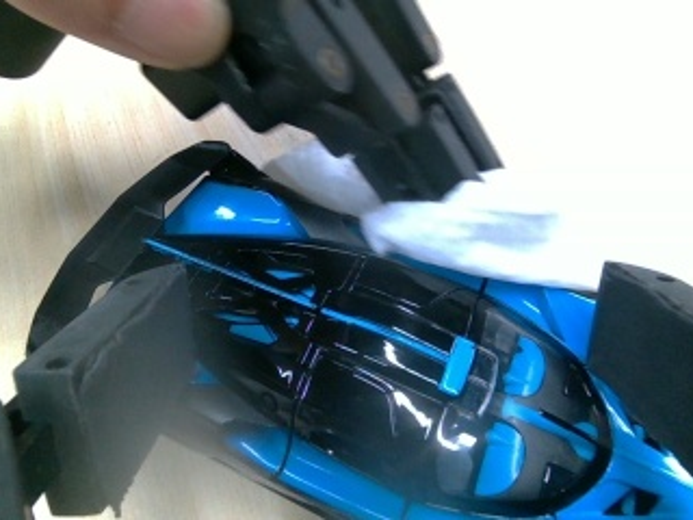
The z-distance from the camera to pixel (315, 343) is 9.1 cm.
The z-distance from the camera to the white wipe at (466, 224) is 10.3 cm.
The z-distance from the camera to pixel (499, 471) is 8.7 cm.
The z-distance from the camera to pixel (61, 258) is 14.8 cm.
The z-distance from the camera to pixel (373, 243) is 11.0 cm.
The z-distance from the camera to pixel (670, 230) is 14.0 cm.
